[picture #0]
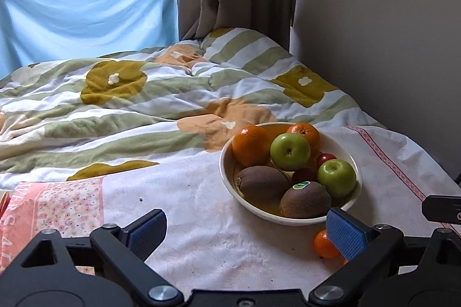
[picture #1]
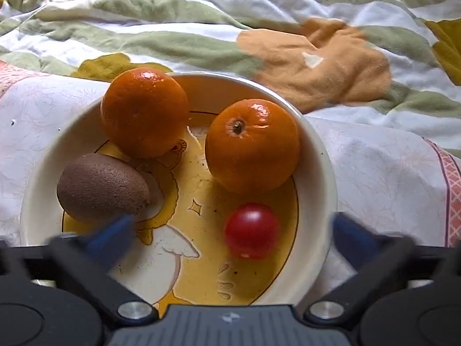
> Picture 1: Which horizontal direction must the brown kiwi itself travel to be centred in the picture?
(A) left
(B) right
(B)
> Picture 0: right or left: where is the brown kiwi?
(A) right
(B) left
(A)
